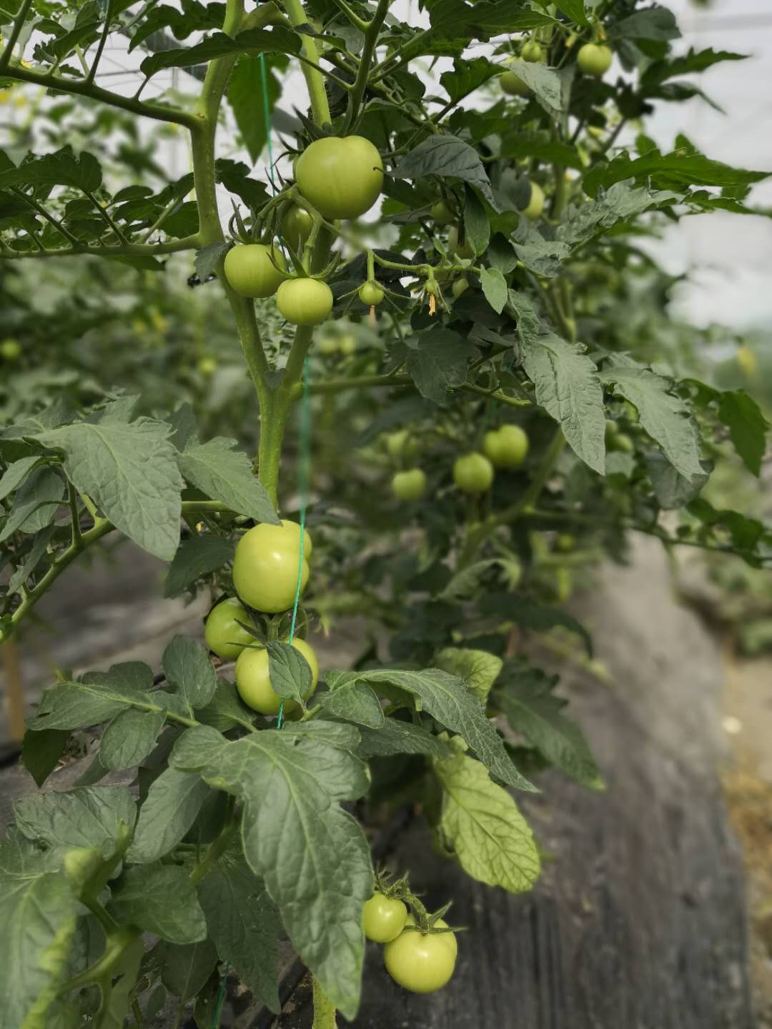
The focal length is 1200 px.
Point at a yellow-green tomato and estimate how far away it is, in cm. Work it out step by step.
Pixel: (271, 566)
Edges: (257, 610), (284, 521)
Size in pixels = √((284 − 257)² + (610 − 521)²) = 93 px
Real size ≈ 6.5 cm
Depth = focal length × real size / size in pixels = 1200 × 6.5 / 93 = 83.9 cm
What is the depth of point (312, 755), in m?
0.731
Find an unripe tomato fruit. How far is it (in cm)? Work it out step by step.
Pixel: (339, 175)
Edges: (294, 167), (382, 184)
Size in pixels = √((382 − 294)² + (184 − 167)²) = 90 px
Real size ≈ 5.9 cm
Depth = focal length × real size / size in pixels = 1200 × 5.9 / 90 = 78.7 cm
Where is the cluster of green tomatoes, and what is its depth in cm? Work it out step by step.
Pixel: (261, 595)
Edges: (251, 708), (271, 525)
Size in pixels = √((271 − 251)² + (708 − 525)²) = 184 px
Real size ≈ 13.0 cm
Depth = focal length × real size / size in pixels = 1200 × 13.0 / 184 = 84.8 cm
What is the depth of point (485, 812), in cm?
100.9
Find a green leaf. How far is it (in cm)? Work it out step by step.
Pixel: (307, 839)
Edges: (278, 731), (350, 1019)
Size in pixels = √((350 − 278)² + (1019 − 731)²) = 297 px
Real size ≈ 17.2 cm
Depth = focal length × real size / size in pixels = 1200 × 17.2 / 297 = 69.5 cm
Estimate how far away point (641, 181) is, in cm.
88.9
